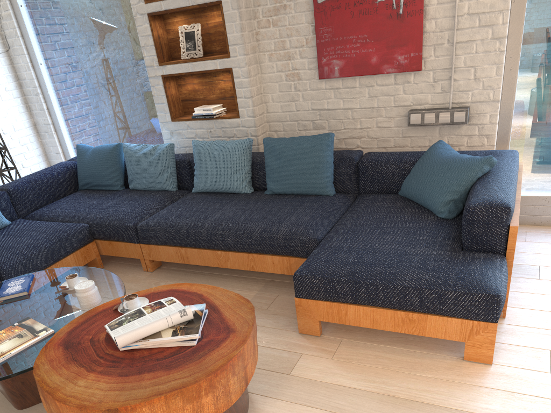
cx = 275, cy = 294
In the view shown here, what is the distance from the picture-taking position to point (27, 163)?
4994 millimetres

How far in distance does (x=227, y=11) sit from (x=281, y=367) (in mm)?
2646

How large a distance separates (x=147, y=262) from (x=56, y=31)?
8.67 feet

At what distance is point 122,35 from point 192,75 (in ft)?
2.70

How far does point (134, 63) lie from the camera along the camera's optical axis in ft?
13.9

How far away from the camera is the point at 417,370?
7.40 feet

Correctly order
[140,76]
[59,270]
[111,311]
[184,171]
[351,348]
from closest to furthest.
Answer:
1. [111,311]
2. [351,348]
3. [59,270]
4. [184,171]
5. [140,76]

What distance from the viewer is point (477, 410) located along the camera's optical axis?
6.55 ft

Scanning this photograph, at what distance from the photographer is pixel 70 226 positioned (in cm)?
350

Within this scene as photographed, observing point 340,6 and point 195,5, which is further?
point 195,5

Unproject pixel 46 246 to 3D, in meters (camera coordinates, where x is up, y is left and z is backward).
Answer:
(0.34, 1.60, -3.29)

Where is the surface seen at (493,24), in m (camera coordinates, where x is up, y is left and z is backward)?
(1.68, -1.36, -2.92)

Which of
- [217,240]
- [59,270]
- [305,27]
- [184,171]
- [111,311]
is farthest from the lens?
[184,171]

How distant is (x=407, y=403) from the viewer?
81.9 inches

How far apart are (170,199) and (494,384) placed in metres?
2.76

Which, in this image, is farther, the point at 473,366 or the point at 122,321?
the point at 473,366

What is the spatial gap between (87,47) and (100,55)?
16 cm

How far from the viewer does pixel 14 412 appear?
2364mm

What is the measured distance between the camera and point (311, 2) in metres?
3.29

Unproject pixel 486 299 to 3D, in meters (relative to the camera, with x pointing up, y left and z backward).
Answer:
(-0.02, -0.93, -2.06)

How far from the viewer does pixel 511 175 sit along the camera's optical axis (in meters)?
2.59

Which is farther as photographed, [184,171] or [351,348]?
[184,171]

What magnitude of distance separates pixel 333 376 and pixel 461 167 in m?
1.42
